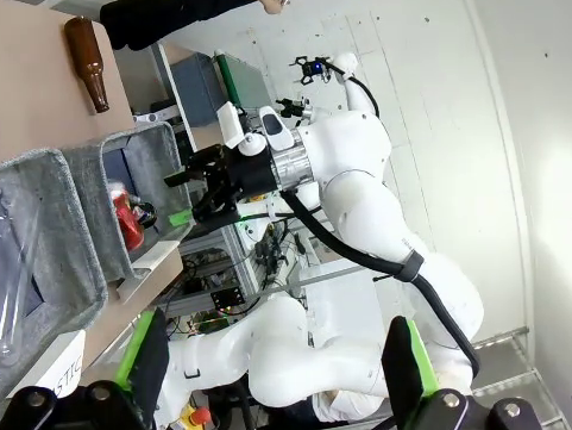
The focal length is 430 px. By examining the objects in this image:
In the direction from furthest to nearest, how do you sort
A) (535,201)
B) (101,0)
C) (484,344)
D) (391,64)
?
(484,344) → (391,64) → (535,201) → (101,0)

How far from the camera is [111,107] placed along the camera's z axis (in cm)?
82.2

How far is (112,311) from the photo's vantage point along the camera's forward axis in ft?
2.163

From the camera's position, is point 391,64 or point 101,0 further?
point 391,64

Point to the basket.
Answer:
[104, 163]

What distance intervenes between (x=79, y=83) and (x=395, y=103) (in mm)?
2818

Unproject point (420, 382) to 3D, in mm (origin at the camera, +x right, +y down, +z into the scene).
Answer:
(37, 44, 106)

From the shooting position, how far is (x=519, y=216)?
3.207m

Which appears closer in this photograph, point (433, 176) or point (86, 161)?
point (86, 161)

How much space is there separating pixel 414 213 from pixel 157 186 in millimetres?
2880

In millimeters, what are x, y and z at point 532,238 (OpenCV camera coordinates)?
(1972, 180, 3062)

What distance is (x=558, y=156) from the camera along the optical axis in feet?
7.617

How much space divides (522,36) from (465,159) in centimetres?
114.9

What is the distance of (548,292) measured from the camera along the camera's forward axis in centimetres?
289.4

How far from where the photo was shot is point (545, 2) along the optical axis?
186.2cm

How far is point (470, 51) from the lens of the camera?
2932mm

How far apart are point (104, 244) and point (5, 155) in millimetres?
197

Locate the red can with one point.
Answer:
(126,222)

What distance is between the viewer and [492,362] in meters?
3.533
